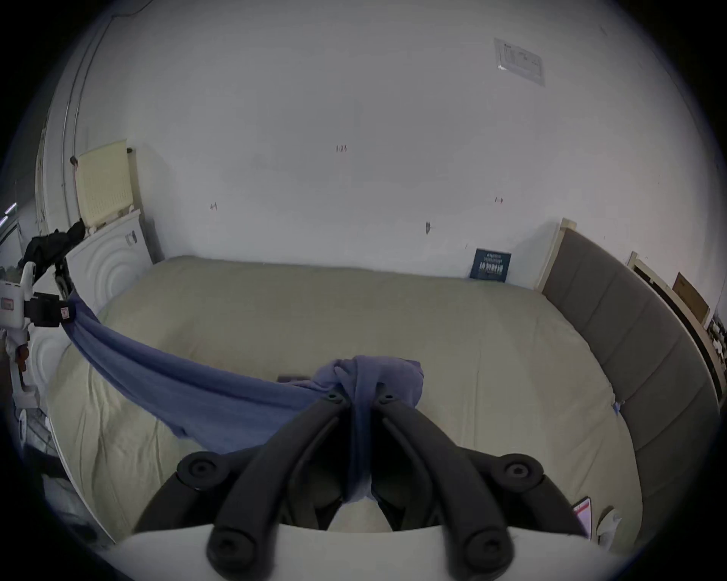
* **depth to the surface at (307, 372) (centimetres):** 43.7
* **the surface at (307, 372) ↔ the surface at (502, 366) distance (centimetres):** 46.4
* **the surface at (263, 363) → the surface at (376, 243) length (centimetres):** 60.6
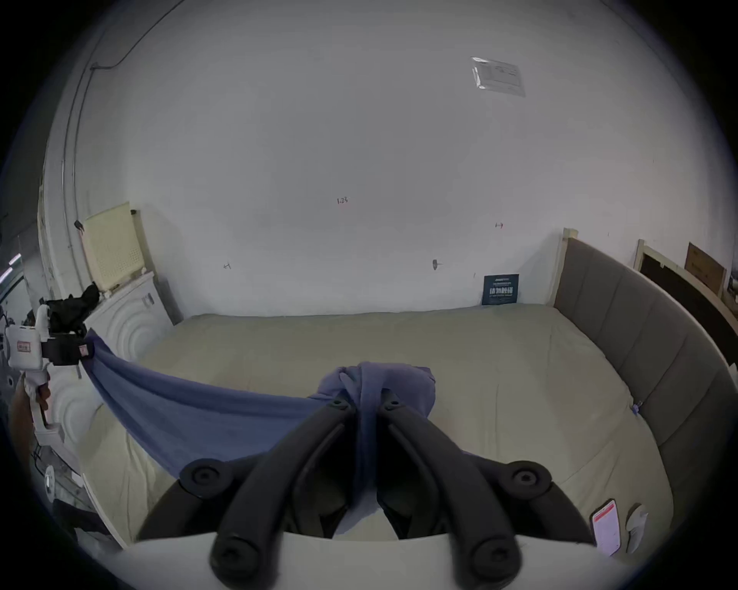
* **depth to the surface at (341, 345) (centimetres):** 75.2
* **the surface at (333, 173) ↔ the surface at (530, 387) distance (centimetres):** 94.3
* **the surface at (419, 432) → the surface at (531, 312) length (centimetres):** 94.5
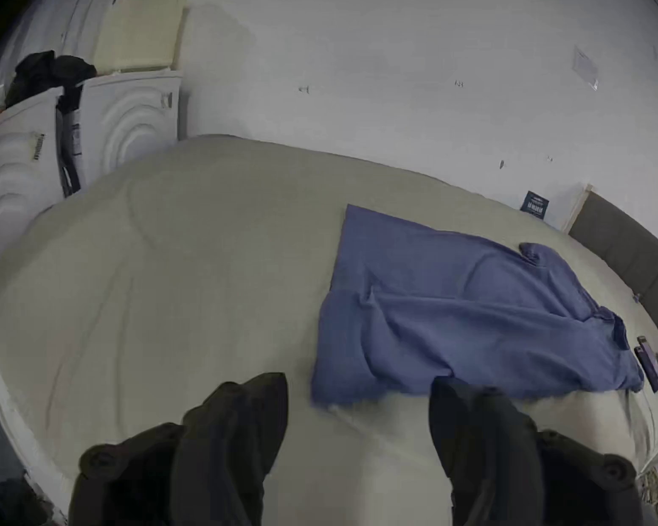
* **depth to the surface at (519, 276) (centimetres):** 34.5
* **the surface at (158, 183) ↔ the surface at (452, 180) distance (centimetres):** 113.5
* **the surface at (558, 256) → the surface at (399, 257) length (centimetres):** 49.6
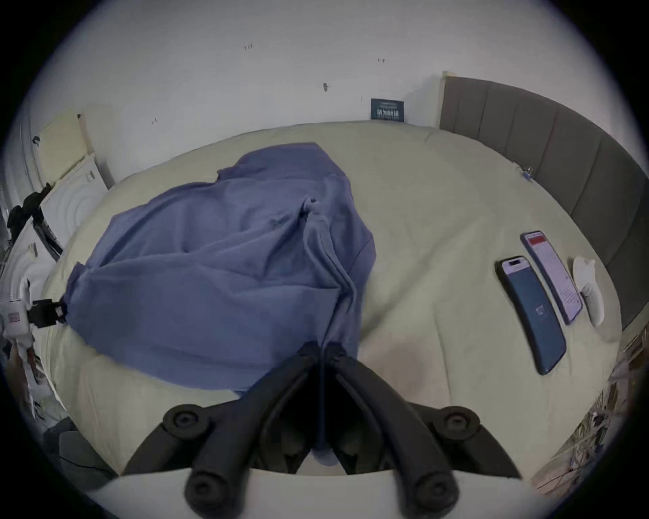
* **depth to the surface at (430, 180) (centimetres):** 28.9
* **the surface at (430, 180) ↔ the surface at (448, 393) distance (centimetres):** 32.0
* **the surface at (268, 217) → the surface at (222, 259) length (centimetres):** 6.9
